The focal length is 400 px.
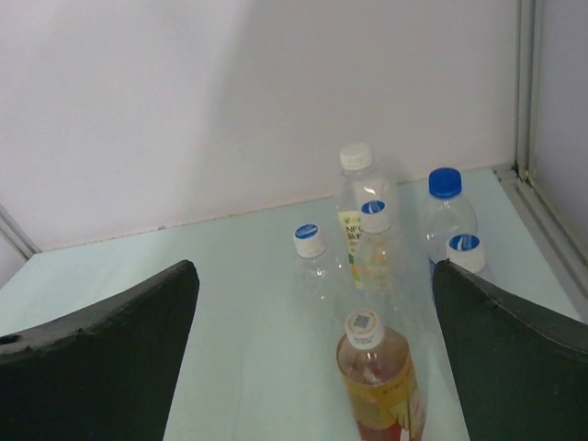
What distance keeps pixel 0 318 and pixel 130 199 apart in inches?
13.60

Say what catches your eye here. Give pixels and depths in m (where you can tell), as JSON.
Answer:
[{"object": "yellow-labelled bottle", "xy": [353, 197]}, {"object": "clear bottle", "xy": [314, 277]}, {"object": "white cap", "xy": [365, 325], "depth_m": 0.322}]

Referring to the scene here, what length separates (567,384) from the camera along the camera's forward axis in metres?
0.07

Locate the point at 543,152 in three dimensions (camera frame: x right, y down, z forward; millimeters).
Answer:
(446, -123, 679)

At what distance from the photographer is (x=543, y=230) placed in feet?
2.03

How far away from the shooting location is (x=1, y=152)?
0.90 meters

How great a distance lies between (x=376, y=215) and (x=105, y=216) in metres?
0.79

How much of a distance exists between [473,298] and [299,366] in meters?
0.45

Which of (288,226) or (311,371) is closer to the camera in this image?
(311,371)

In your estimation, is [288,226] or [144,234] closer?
[288,226]

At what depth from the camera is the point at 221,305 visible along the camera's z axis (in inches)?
26.21

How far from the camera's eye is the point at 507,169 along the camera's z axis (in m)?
0.77

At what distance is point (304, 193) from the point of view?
34.30 inches

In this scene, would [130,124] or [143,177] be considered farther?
[143,177]

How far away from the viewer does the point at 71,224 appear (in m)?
0.99

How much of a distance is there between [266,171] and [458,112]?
402mm

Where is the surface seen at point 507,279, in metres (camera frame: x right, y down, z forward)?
(0.300, 0.083, 0.536)

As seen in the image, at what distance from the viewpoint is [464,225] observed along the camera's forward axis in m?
0.37
